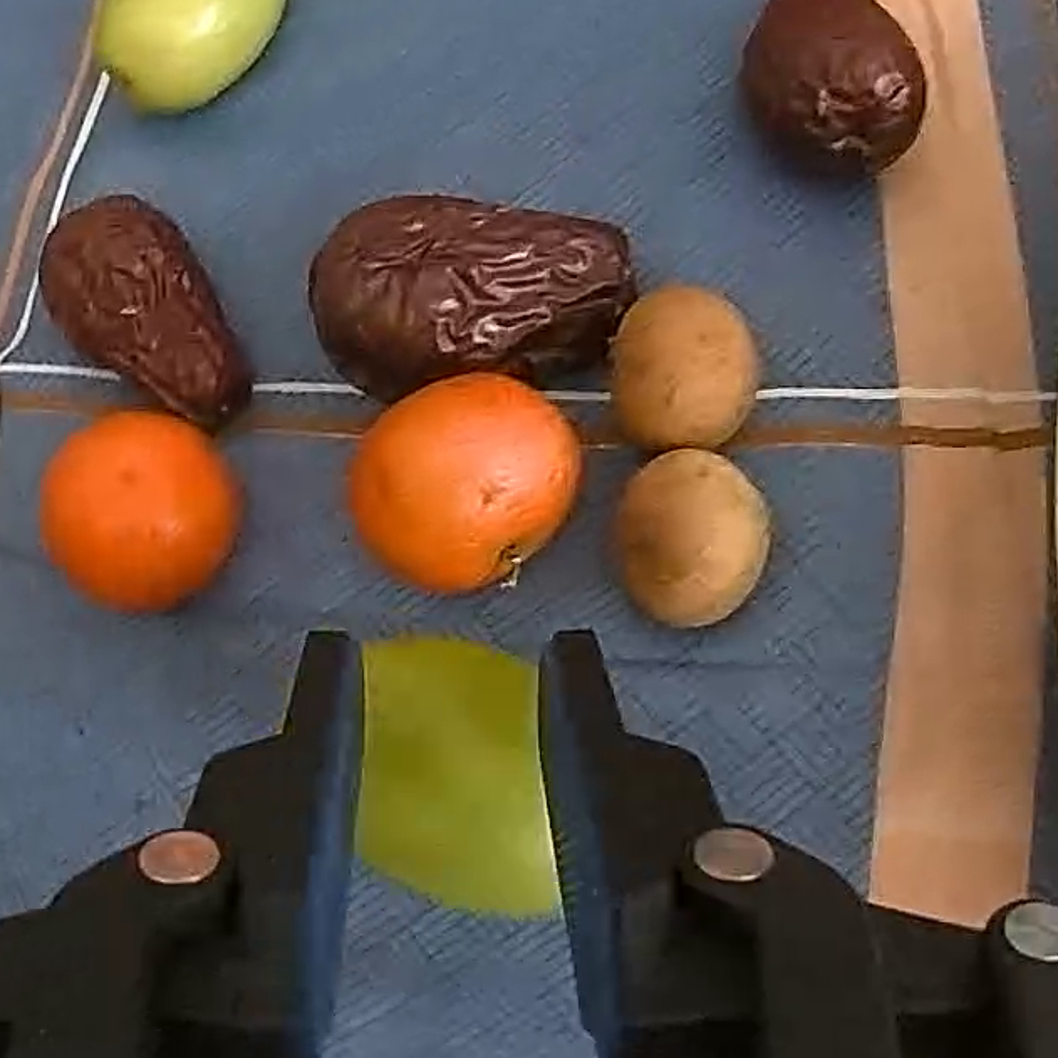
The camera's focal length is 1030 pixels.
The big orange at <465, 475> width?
~0.035 metres

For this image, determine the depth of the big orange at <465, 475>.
~0.149 metres

